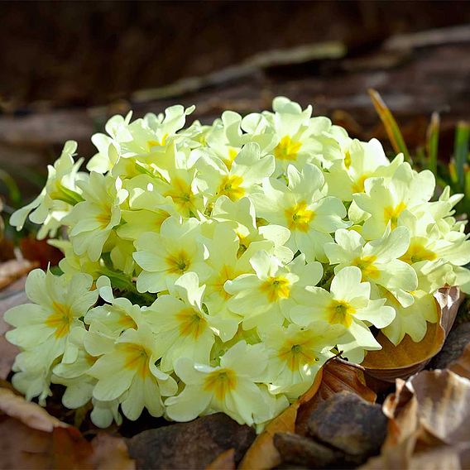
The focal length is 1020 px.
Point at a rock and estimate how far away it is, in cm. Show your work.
Position in the image: (190, 443)
Edges: (129, 453), (255, 433)
Size in the image = √((255 - 129)² + (453 - 433)²) = 128 px
True size ≈ 4.3 cm
Distance from the camera = focal length × true size / size in the image = 1020 × 4.3 / 128 = 34.3 cm
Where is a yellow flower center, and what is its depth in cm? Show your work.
Position in the image: (296, 354)
Edges: (278, 352), (316, 357)
Size in the image = √((316 - 278)² + (357 - 352)²) = 38 px
True size ≈ 1.3 cm
Distance from the camera = focal length × true size / size in the image = 1020 × 1.3 / 38 = 34.9 cm
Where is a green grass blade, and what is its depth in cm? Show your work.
Position in the image: (390, 124)
Edges: (371, 88), (408, 160)
Size in the image = √((408 - 371)² + (160 - 88)²) = 81 px
True size ≈ 4.1 cm
Distance from the camera = focal length × true size / size in the image = 1020 × 4.1 / 81 = 51.6 cm
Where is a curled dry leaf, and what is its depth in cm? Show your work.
Position in the image: (410, 349)
Edges: (374, 377), (462, 299)
Size in the image = √((462 - 374)² + (377 - 299)²) = 118 px
True size ≈ 4.2 cm
Distance from the camera = focal length × true size / size in the image = 1020 × 4.2 / 118 = 36.3 cm
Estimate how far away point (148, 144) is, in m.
0.365
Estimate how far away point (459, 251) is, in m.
0.355
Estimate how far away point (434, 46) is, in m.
0.693
